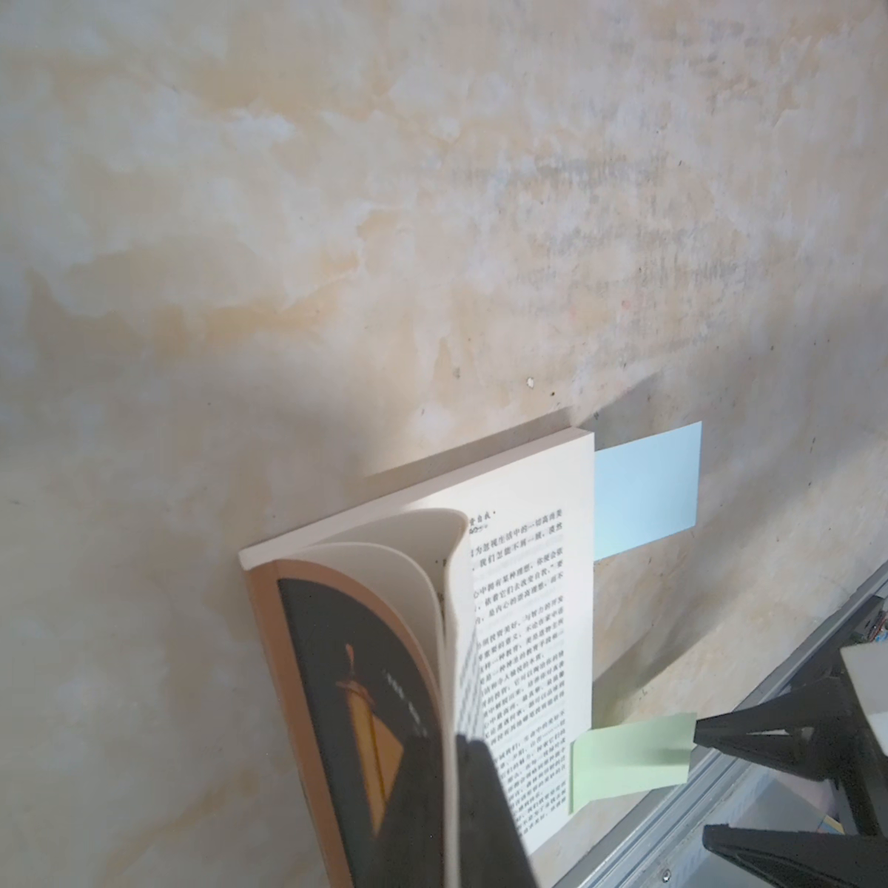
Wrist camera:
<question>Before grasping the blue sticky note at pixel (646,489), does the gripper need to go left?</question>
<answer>nope</answer>
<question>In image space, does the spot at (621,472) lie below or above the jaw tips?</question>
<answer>In the photo, the spot at (621,472) is above the jaw tips.</answer>
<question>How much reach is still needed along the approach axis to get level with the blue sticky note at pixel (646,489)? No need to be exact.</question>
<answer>The blue sticky note at pixel (646,489): 16 cm.</answer>
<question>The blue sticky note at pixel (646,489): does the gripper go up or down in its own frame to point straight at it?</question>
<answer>Go down.</answer>
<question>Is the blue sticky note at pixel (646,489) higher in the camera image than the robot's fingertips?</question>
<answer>Yep.</answer>
